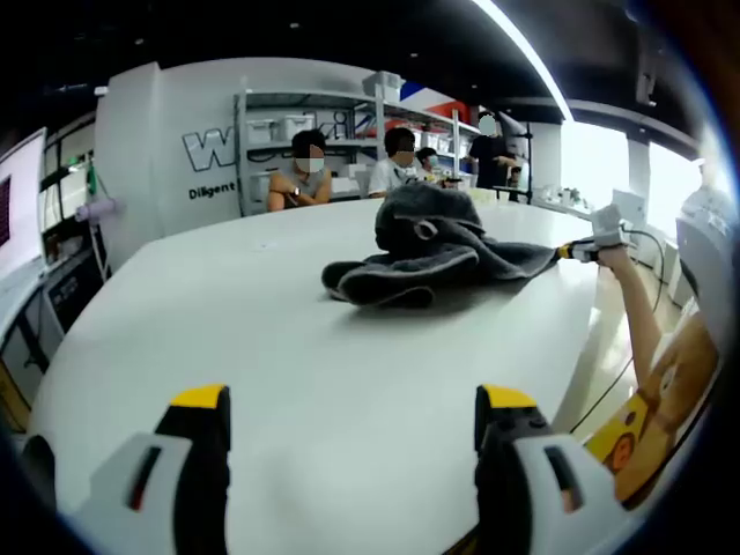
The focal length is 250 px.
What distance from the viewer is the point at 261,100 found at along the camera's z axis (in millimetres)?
2065

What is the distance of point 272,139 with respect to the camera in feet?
7.31

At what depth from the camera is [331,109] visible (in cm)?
303.9

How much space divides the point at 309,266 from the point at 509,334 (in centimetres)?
34.1

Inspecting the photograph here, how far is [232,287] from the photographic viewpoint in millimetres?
360

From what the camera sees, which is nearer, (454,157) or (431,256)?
(431,256)

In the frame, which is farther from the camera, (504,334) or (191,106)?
(191,106)

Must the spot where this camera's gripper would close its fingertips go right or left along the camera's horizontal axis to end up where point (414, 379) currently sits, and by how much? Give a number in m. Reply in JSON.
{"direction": "right", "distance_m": 0.046}

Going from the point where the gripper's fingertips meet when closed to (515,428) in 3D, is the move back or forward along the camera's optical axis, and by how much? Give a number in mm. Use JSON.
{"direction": "back", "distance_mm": 64}

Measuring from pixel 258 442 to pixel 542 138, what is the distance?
6.88 m

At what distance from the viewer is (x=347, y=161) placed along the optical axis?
3.42 meters

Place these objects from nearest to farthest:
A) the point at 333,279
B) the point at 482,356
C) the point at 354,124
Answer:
the point at 482,356 → the point at 333,279 → the point at 354,124

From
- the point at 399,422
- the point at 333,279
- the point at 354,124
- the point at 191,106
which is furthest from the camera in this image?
the point at 354,124

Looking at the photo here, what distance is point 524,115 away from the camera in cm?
409.3

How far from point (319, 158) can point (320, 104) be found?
1.90 meters

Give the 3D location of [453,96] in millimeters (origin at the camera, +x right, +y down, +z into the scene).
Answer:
(2064, -4137, 4139)

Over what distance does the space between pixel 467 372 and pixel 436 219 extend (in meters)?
0.21

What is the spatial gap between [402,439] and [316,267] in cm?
33.3

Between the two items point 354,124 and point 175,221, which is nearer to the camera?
point 175,221

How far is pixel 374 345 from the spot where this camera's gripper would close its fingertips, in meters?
0.11

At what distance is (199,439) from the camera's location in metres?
0.06

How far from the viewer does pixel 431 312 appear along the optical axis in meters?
0.28

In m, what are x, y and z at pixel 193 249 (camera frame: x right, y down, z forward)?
(-0.514, -0.087, 0.605)

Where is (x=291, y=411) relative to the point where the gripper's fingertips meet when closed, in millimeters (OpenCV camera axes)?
(-52, 52, 37)

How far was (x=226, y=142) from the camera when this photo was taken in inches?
96.20

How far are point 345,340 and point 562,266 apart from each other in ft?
1.64

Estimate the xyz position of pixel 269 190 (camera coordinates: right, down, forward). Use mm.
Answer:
(-645, -604, 1521)
